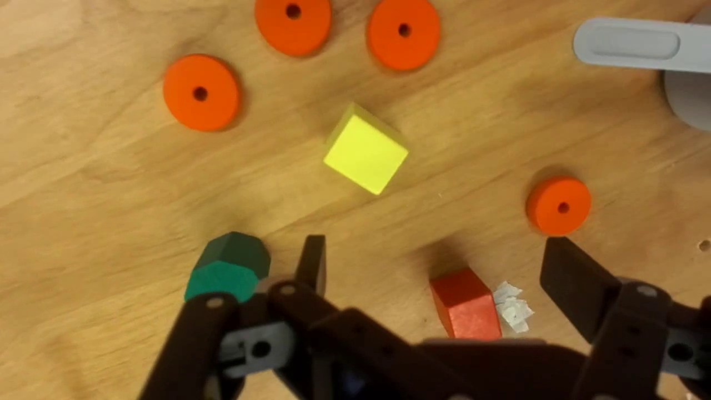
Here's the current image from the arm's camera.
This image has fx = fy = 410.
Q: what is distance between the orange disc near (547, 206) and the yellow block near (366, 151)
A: 121 mm
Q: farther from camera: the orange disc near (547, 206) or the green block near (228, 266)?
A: the orange disc
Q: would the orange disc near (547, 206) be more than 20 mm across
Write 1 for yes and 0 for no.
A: 1
